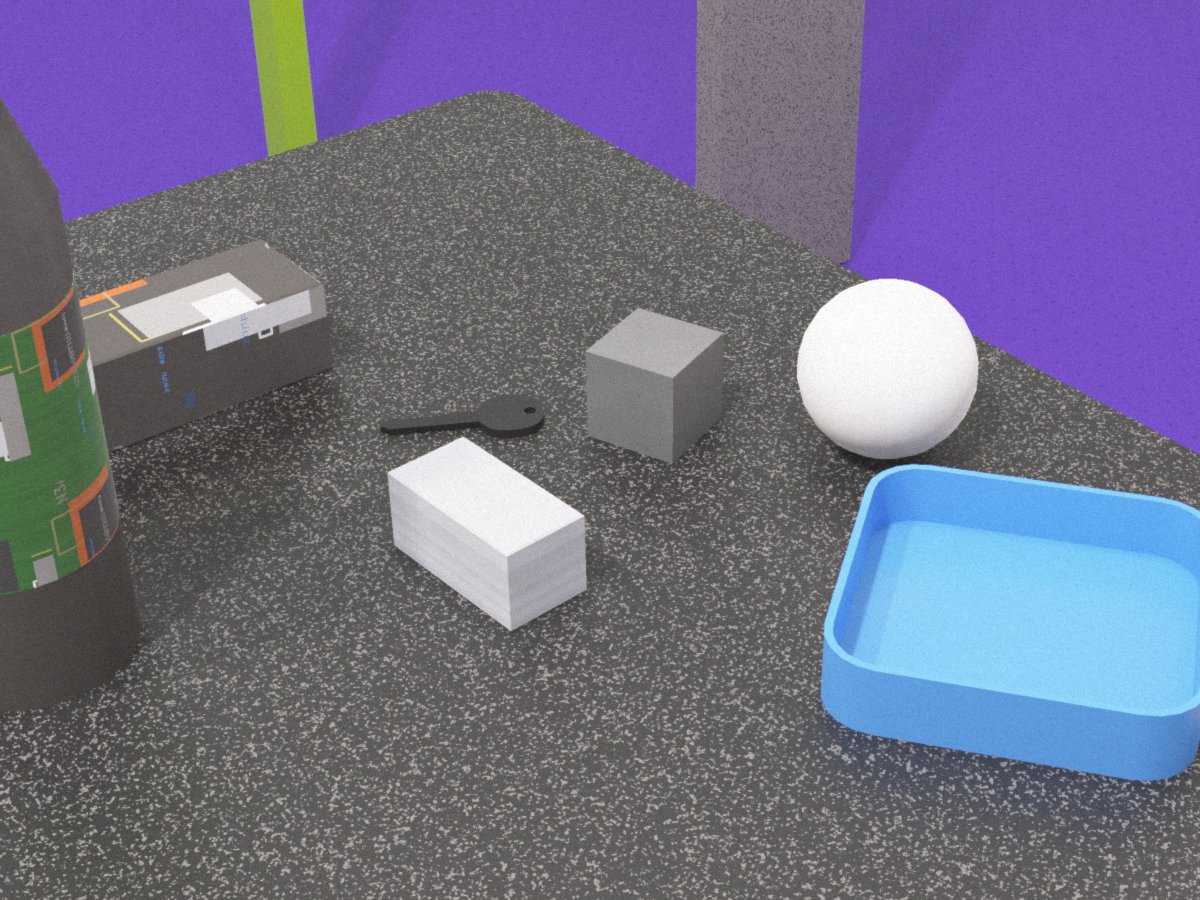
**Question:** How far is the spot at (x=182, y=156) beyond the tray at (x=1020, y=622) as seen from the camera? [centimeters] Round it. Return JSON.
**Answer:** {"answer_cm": 170}

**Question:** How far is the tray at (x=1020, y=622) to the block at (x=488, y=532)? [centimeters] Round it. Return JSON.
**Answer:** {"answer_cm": 15}

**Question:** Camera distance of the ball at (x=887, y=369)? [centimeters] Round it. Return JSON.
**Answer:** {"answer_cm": 60}

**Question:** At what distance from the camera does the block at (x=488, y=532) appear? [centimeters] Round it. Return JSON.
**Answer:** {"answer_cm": 56}

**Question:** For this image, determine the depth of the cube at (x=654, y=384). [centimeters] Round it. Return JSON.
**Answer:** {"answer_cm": 62}

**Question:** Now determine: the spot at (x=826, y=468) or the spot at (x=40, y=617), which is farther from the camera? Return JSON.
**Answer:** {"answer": "spot at (x=826, y=468)"}

